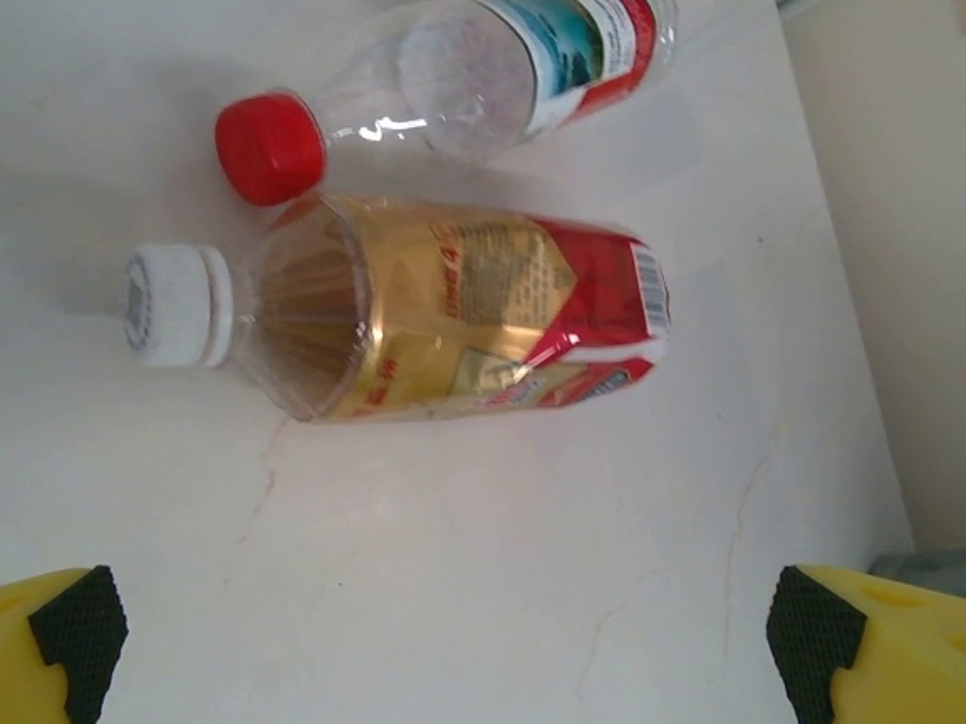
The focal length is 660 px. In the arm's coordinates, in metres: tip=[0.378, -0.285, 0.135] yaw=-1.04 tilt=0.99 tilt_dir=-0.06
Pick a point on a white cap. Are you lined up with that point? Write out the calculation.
White cap: at (178, 287)
Where the gripper would land if it went straight down: (167, 587)
Error right in the image ≈ -0.022 m
Error up in the image ≈ 0.066 m
Image right, in the arm's axes = (cos(yaw), sin(yaw)) = (cos(-1.04), sin(-1.04)) = (0.506, -0.862)
Image up, in the arm's axes = (-sin(yaw), cos(yaw)) = (0.862, 0.506)
Move = error right · image right + error up · image up = -0.022 · (0.506, -0.862) + 0.066 · (0.862, 0.506) = (0.046, 0.052) m
Goal = tip + move = (0.378, -0.285) + (0.046, 0.052) = (0.424, -0.233) m
Length of the move = √(0.046² + 0.052²) = 0.069 m
Lined up (within 0.02 m)? 0.069 ≥ 0.02, so no
